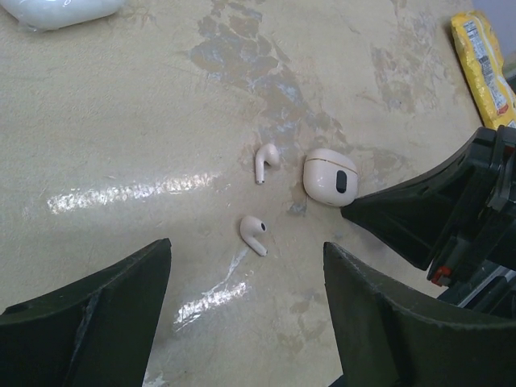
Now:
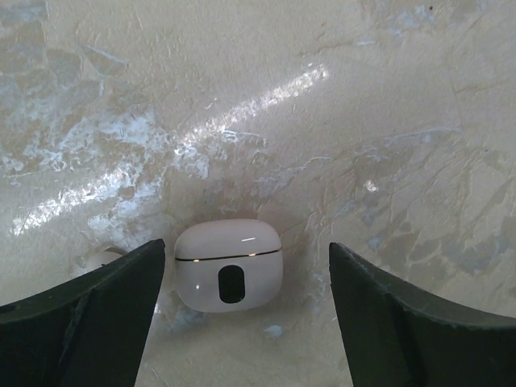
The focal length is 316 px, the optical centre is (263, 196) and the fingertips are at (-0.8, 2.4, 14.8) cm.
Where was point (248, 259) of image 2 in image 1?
[348, 171]
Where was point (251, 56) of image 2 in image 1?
[339, 86]
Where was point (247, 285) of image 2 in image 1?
[347, 185]
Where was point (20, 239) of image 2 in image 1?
[221, 120]
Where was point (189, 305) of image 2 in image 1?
[308, 194]
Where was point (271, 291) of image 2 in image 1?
[352, 197]
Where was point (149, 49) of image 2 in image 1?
[301, 59]
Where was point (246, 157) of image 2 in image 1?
[333, 130]
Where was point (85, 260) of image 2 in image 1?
[253, 149]
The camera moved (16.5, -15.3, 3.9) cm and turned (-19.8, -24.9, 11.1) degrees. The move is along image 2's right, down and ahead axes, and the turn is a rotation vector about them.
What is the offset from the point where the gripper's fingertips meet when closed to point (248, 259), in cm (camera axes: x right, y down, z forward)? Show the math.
Same point in image 1: (348, 171)
Lens distortion: small
With the camera's turn undone = (348, 171) rotated by (19.8, 24.9, -11.1) degrees = (529, -13)
Parallax in x = 529 - 248 = 281 px
Pixels from centre = 529 - 263 = 266 px
Depth = (focal length · move right - pixels from centre · move ahead) / parallax = (316 · 16.5 - 266 · 3.9) / 281 = (5214 - 1037.4) / 281 = 4176.6 / 281 = 14.9 cm
Right of the camera = (x - centre x) · depth / focal length = (248 - 263) · 14.9 / 316 = -0.7 cm
Down from the camera = (y - centre y) · depth / focal length = (259 - 196) · 14.9 / 316 = 3.0 cm
From the fingertips = (right, down, depth) - fingertips = (-0.7, 3.0, 14.9) - (-0.8, 2.4, 14.8) = (0.1, 0.6, 0.1) cm
Between the fingers? yes
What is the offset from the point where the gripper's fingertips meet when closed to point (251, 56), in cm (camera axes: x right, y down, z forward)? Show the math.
Same point in image 1: (339, 86)
Lens distortion: small
With the camera's turn undone = (339, 86) rotated by (19.8, 24.9, -11.1) degrees = (509, -154)
Parallax in x = 509 - 251 = 258 px
Pixels from centre = 509 - 263 = 246 px
Depth = (focal length · move right - pixels from centre · move ahead) / parallax = (316 · 16.5 - 246 · 3.9) / 258 = (5214 - 959.4) / 258 = 4254.6 / 258 = 16.5 cm
Right of the camera = (x - centre x) · depth / focal length = (251 - 263) · 16.5 / 316 = -0.6 cm
Down from the camera = (y - centre y) · depth / focal length = (56 - 196) · 16.5 / 316 = -7.3 cm
From the fingertips = (right, down, depth) - fingertips = (-0.6, -7.3, 16.5) - (-0.8, 2.4, 14.8) = (0.2, -9.7, 1.7) cm
Between the fingers? no
